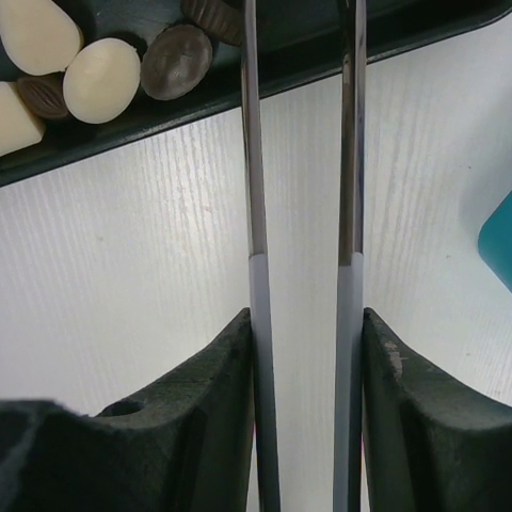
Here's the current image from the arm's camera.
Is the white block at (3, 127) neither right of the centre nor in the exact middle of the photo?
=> yes
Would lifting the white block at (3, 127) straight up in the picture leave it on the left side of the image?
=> yes
